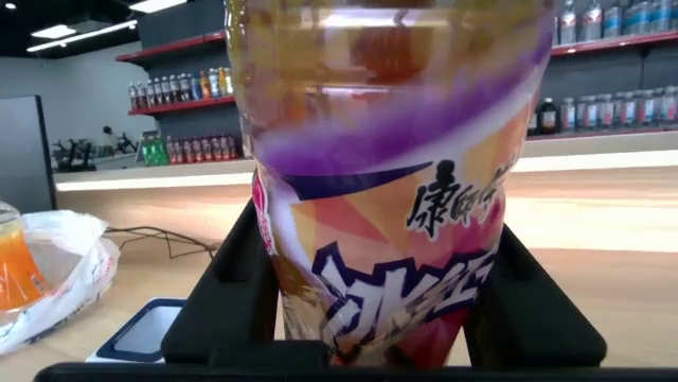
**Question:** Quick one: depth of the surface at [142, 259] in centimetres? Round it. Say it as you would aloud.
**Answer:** seventy-four centimetres

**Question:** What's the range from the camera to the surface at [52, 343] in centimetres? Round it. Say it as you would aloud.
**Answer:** forty-nine centimetres

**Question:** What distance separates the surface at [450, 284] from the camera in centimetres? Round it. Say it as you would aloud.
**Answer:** seven centimetres

